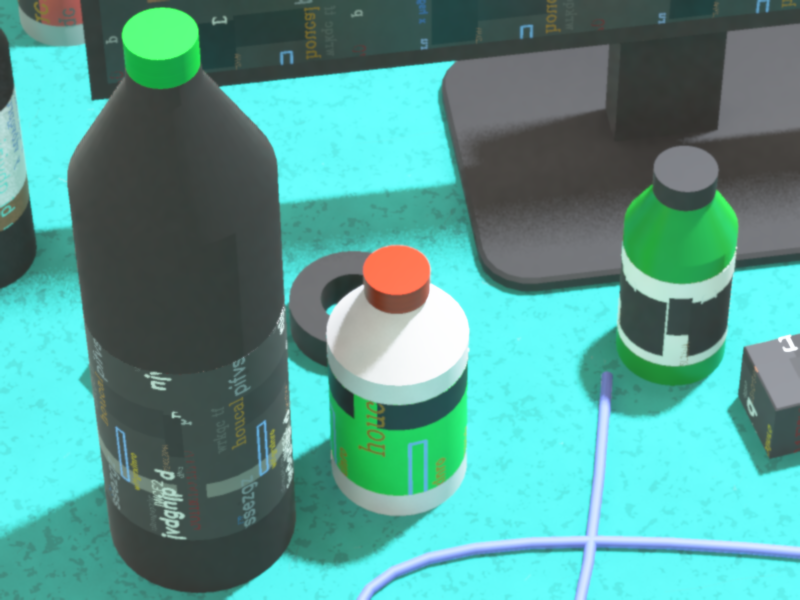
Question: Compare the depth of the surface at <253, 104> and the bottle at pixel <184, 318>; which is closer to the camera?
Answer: the bottle at pixel <184, 318>

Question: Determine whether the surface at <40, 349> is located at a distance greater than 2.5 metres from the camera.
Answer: no

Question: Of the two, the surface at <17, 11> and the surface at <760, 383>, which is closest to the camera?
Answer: the surface at <760, 383>

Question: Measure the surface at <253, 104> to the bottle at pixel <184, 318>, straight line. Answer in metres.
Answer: 0.37 metres

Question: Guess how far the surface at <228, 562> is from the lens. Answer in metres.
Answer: 1.41 metres

